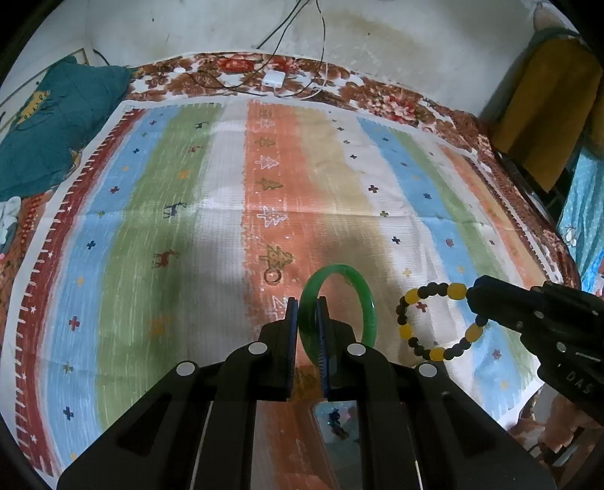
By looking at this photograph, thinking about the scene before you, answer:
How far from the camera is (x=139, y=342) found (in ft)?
0.60

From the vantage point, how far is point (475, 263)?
0.38 meters

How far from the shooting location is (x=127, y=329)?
0.611 feet

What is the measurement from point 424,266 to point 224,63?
0.91 meters

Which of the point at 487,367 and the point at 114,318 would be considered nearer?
the point at 114,318

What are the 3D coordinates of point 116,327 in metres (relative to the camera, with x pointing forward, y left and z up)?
(0.182, 0.211, -0.087)

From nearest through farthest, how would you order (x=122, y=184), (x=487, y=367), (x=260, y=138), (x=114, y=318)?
(x=114, y=318)
(x=487, y=367)
(x=122, y=184)
(x=260, y=138)

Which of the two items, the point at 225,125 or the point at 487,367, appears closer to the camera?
the point at 487,367

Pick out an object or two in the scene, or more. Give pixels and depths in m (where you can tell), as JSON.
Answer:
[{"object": "green jade bangle", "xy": [364, 298]}, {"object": "floral bedspread", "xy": [396, 98], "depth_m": 0.762}, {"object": "teal blanket", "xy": [49, 124]}, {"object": "small ring", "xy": [273, 276]}, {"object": "white charger", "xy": [274, 79], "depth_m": 0.630}, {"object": "striped cloth", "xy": [189, 226], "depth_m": 0.280}]

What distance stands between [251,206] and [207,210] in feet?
0.21

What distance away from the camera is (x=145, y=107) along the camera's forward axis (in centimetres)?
43.8

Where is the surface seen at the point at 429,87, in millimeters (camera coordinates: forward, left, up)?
(819, -606, 799)

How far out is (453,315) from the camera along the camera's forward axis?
293mm

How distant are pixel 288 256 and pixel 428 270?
0.732 ft

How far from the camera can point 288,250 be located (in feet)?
0.98

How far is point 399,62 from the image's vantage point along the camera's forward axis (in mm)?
720

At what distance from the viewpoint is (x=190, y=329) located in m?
0.21

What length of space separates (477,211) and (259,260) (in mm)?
587
